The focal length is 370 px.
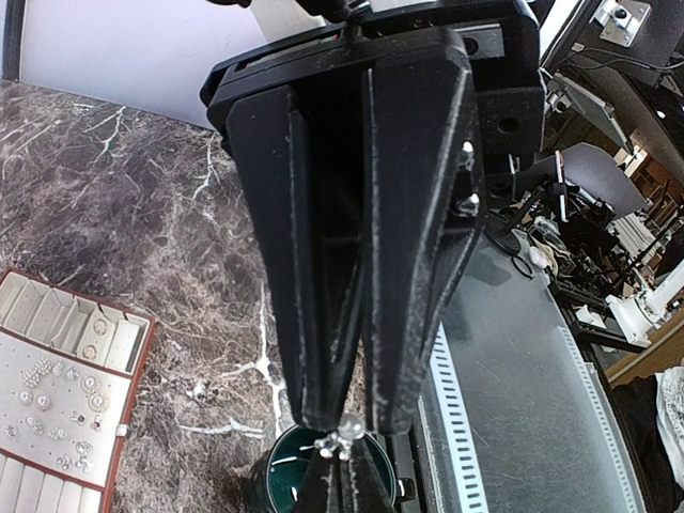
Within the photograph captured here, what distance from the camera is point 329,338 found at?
0.238 ft

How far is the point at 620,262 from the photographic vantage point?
3.207m

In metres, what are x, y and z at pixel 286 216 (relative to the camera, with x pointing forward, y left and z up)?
(0.076, 0.010, 0.009)

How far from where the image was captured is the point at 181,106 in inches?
23.83

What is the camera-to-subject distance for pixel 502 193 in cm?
11.2

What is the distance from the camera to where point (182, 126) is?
0.554 metres

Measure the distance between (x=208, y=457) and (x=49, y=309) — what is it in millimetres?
182

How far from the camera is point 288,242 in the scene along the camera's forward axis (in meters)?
0.075

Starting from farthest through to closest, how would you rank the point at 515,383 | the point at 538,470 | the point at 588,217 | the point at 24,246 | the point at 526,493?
the point at 588,217 → the point at 515,383 → the point at 538,470 → the point at 526,493 → the point at 24,246

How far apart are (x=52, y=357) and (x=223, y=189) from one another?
324mm

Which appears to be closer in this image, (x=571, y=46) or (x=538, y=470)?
(x=538, y=470)

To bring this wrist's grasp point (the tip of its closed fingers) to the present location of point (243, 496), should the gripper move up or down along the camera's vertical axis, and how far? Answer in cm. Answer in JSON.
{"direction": "down", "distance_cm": 12.9}

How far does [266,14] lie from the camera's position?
0.089 m

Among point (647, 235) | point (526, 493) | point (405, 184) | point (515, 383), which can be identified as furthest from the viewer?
point (647, 235)

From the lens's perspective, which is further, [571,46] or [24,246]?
[571,46]

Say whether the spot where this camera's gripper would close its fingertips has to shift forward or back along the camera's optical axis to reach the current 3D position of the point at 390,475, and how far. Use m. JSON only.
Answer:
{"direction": "forward", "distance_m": 0.136}

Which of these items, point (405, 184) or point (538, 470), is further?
point (538, 470)

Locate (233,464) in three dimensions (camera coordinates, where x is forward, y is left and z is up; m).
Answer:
(0.252, 0.079, -0.163)

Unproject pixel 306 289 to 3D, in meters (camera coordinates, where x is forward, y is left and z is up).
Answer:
(0.072, 0.005, -0.006)

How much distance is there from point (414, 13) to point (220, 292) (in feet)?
1.095

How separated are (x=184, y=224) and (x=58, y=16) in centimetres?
53.8

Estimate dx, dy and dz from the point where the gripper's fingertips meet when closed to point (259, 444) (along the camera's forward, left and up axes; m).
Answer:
(0.181, 0.064, -0.100)

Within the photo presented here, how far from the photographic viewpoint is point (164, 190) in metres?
0.432

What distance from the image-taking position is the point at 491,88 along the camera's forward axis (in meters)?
0.086

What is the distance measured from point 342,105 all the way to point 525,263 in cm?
78.9

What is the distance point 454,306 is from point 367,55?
0.490m

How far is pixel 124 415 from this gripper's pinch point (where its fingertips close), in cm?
20.8
